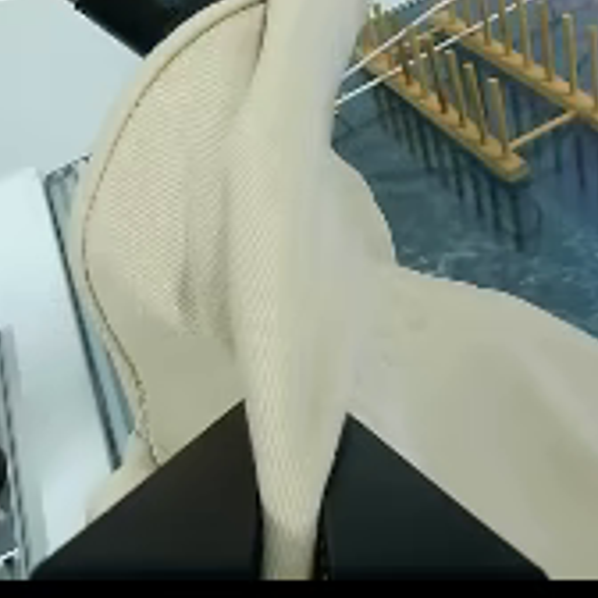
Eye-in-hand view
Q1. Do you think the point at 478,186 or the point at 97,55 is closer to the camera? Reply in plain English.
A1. I'd say the point at 478,186.

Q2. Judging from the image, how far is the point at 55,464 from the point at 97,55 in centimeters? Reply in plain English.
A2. Roughly 64.4 cm in a straight line.

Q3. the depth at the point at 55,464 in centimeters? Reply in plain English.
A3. Around 69.1 cm.

